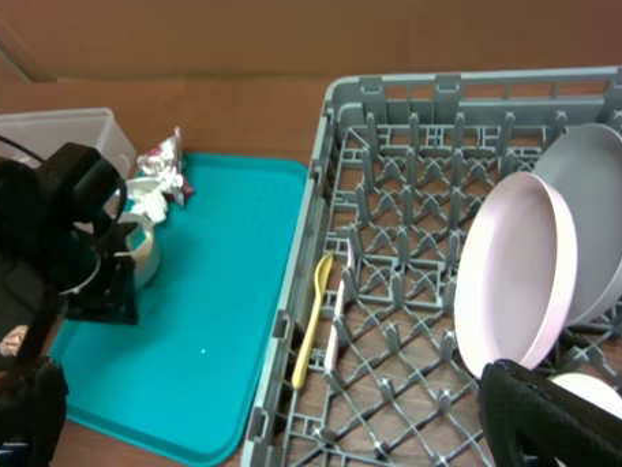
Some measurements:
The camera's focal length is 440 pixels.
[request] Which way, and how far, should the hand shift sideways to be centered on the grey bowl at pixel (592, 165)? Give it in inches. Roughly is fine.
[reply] right: 11 in
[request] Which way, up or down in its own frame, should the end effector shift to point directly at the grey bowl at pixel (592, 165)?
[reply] down
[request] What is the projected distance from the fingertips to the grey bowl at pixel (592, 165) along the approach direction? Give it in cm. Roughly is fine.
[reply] 31 cm
